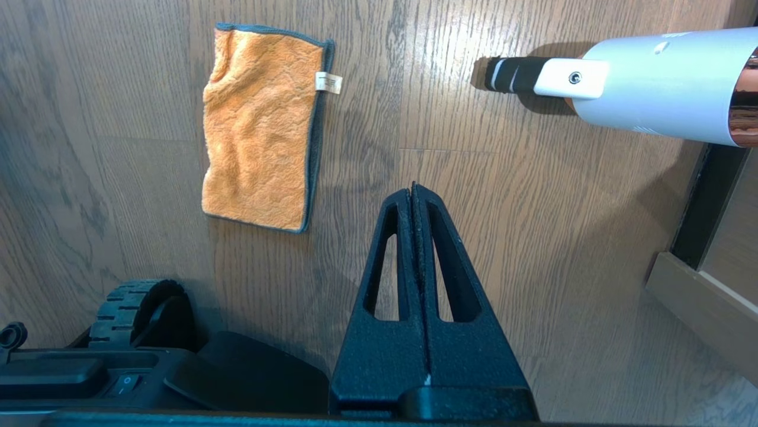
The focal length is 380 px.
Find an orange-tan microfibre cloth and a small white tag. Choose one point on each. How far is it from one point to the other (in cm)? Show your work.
Orange-tan microfibre cloth: at (262, 98), depth ≈ 44.5 cm
Small white tag: at (327, 80), depth ≈ 43.7 cm
Gap in the image plane ≈ 7.9 cm
Depth gap = 44.5 - 43.7 = 0.8 cm
Distance = √(gap in the image plane² + depth gap²) = √(7.9² + 0.8²) = 7.9 cm
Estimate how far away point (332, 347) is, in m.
0.577
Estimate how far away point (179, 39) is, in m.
0.433
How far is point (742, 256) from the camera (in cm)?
43.9
